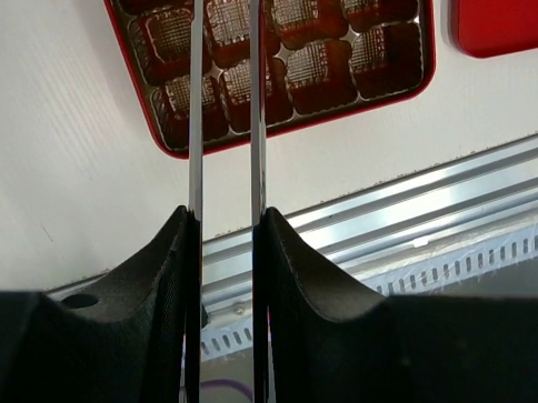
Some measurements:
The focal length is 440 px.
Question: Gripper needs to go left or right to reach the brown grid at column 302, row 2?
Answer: Right

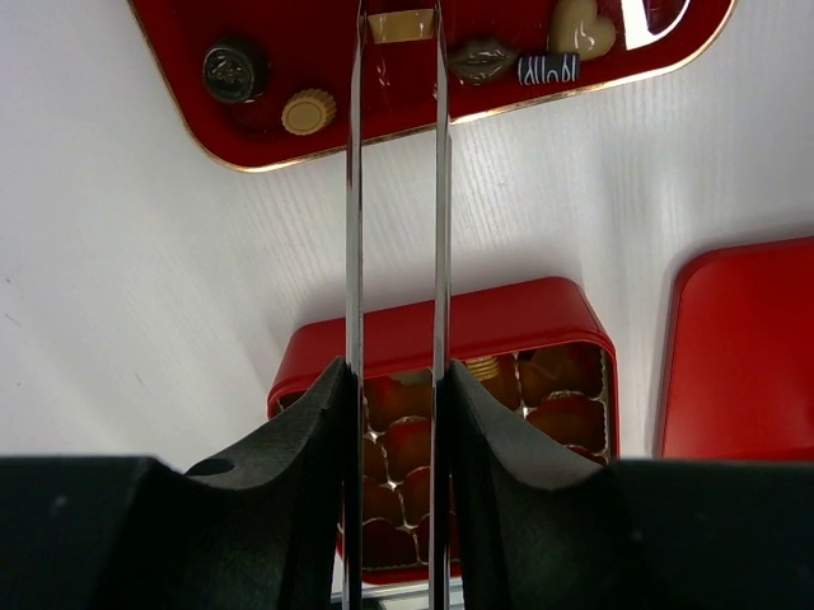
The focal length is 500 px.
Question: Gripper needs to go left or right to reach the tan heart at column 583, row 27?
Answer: Right

